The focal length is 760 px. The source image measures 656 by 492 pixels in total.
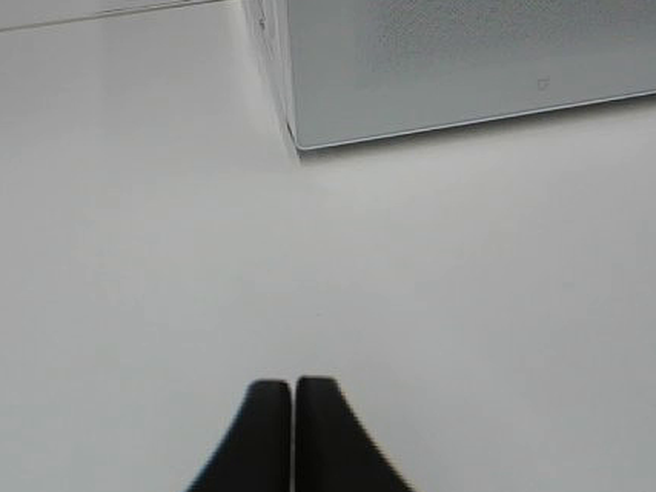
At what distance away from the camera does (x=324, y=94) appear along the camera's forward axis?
0.483 meters

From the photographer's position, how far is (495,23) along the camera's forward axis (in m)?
0.473

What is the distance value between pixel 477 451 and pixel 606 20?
285 mm

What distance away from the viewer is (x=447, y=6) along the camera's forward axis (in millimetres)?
457

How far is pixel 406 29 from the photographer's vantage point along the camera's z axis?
0.461 metres

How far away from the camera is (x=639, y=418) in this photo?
38.5cm

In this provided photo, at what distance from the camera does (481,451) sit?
0.376m

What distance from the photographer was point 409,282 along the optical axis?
44.9cm

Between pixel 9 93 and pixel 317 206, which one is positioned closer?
pixel 317 206

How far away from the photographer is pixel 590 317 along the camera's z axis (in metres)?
0.428

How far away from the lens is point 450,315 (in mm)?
431

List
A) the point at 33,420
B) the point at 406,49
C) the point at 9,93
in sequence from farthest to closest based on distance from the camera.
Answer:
the point at 9,93
the point at 406,49
the point at 33,420

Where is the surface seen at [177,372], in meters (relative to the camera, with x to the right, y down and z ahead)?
(-0.082, 0.069, 0.411)

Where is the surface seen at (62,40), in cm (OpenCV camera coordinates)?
(-23.1, -17.8, 64.9)

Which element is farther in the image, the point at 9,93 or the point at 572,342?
the point at 9,93

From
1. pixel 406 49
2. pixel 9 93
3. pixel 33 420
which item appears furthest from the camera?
pixel 9 93

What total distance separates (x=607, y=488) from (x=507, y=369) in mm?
73

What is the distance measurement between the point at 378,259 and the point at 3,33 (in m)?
0.425

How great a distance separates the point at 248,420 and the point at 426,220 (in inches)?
15.38

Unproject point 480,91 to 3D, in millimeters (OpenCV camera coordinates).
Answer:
(101, -103, 508)

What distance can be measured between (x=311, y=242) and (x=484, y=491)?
18.2cm

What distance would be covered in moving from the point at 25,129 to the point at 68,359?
8.88 inches
